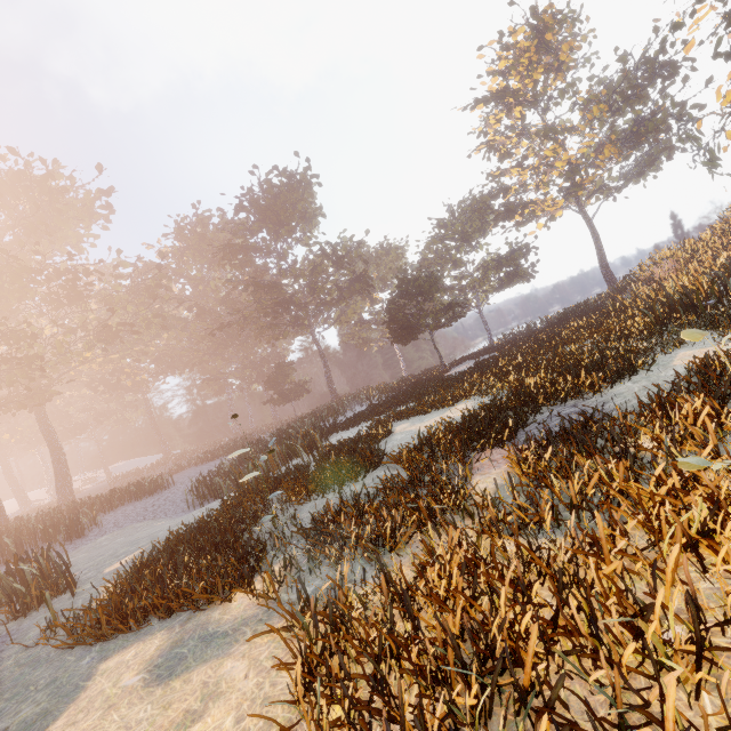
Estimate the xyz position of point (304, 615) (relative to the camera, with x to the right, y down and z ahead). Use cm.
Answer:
(-60, 243, 356)

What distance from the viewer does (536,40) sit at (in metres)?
38.5

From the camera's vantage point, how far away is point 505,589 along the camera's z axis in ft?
8.61

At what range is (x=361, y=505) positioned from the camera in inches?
246

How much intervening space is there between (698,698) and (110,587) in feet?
29.1

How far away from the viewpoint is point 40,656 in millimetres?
5500

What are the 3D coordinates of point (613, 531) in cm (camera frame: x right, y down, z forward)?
(204, 136, 300)

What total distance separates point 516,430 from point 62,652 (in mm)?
8293

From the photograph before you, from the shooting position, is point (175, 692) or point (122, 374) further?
point (122, 374)

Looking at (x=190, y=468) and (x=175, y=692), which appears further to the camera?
(x=190, y=468)

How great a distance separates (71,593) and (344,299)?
33.5m

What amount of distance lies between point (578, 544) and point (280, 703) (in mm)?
2463

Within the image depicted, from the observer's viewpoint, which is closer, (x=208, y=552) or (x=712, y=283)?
(x=208, y=552)

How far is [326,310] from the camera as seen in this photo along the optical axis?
132ft

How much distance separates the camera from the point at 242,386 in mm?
61094

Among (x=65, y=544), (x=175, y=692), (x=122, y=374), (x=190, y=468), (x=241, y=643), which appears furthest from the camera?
(x=122, y=374)

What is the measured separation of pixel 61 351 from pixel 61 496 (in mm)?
15195

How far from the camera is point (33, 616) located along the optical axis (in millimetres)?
7711

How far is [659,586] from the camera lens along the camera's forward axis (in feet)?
8.32

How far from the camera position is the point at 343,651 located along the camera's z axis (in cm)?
293

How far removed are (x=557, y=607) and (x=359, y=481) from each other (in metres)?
5.85

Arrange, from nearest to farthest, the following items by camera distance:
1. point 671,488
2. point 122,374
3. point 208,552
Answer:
point 671,488 → point 208,552 → point 122,374

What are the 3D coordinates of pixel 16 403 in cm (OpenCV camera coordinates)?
(-2909, 319, 3047)
